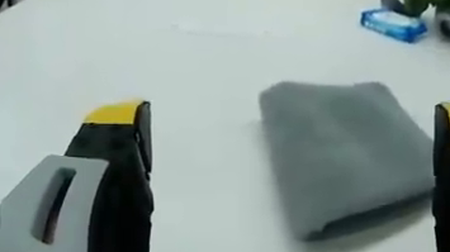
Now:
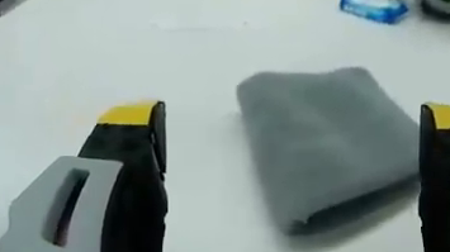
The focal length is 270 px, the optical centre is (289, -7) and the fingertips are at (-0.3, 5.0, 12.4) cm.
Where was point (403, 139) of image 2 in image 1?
[419, 155]
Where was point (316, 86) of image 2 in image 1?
[336, 99]
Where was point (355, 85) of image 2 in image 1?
[375, 100]
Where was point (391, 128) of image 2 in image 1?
[408, 144]
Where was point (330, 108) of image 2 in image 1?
[350, 120]
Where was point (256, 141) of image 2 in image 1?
[277, 149]
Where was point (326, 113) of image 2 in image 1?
[346, 125]
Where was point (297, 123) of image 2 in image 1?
[317, 133]
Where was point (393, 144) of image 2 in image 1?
[410, 160]
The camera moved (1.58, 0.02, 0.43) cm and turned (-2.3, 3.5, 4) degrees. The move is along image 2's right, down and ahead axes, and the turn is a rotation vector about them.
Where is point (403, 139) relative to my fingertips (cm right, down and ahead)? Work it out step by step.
Same point in image 1: (419, 155)
Lens distortion: too large to triangulate
Depth ≈ 22.9 cm
Right of the camera ≈ 11.6 cm
Down from the camera ≈ 15.0 cm
From the fingertips = (right, down, depth) - fingertips = (11.6, 15.0, 22.9) - (-0.3, 5.0, 12.4) = (11.9, 10.0, 10.5) cm
If I closed now, would that point be between the fingertips? no
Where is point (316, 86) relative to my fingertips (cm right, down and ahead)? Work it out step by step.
Same point in image 1: (336, 99)
Lens distortion: too large to triangulate
Depth ≈ 29.8 cm
Right of the camera ≈ 3.1 cm
Down from the camera ≈ 10.8 cm
From the fingertips = (right, down, depth) - fingertips = (3.1, 10.8, 29.8) - (-0.3, 5.0, 12.4) = (3.4, 5.8, 17.4) cm
If I closed now, would that point be between the fingertips? no
